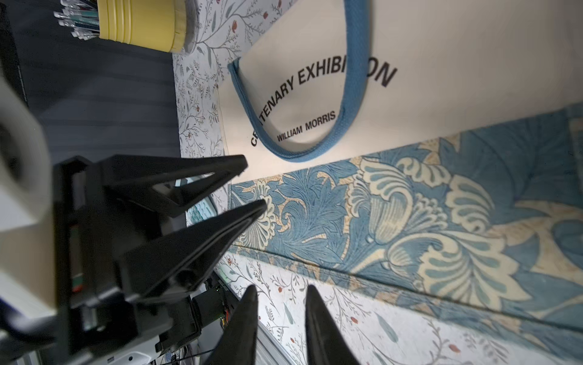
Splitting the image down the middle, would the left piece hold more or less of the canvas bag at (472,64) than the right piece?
less

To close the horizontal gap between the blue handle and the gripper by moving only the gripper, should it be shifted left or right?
right

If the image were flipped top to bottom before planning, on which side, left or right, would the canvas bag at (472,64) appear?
right

